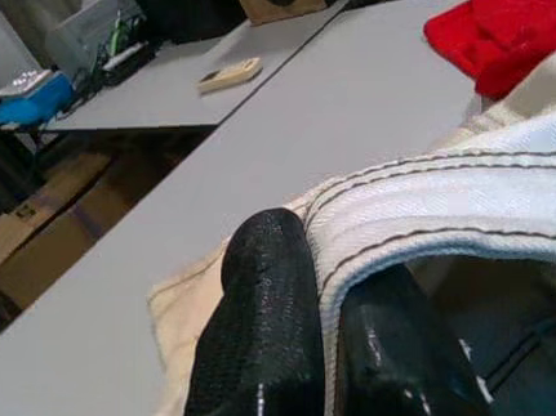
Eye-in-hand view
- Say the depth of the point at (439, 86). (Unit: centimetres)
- 53.1 centimeters
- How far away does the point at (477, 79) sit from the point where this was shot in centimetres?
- 43.3 centimeters
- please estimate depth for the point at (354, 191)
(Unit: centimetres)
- 8.8 centimeters
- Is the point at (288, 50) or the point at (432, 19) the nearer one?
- the point at (432, 19)
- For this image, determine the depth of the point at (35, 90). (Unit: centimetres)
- 119.8 centimeters
